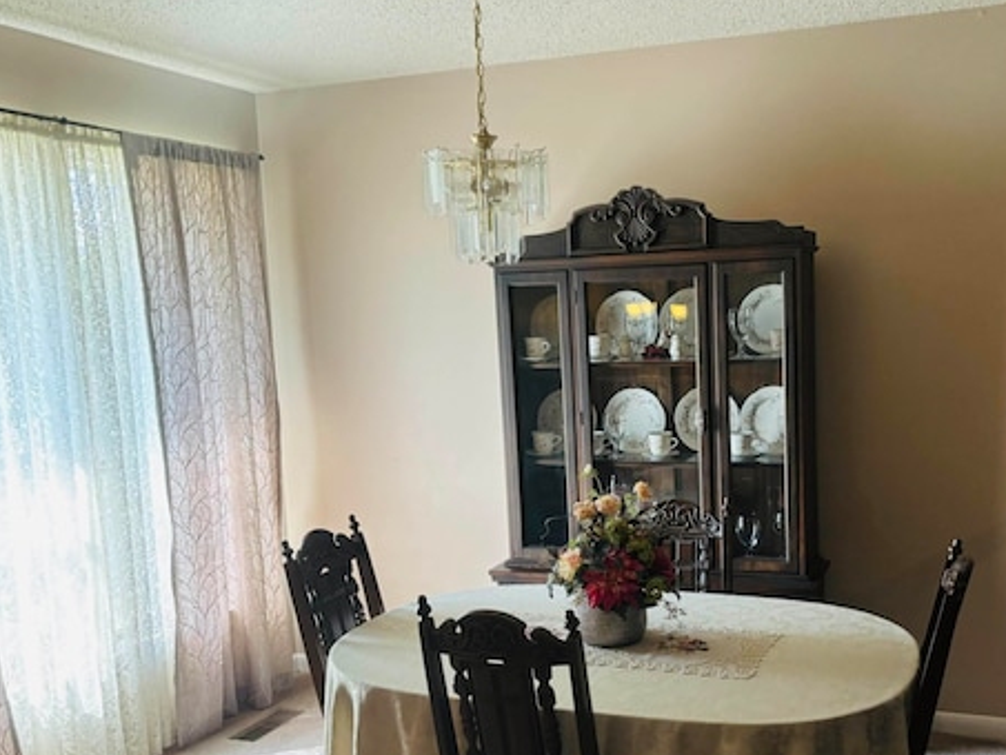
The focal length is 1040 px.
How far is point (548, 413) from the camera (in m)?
3.93
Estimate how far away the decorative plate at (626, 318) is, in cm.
375.2
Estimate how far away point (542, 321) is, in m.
3.85
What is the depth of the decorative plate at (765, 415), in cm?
363.3
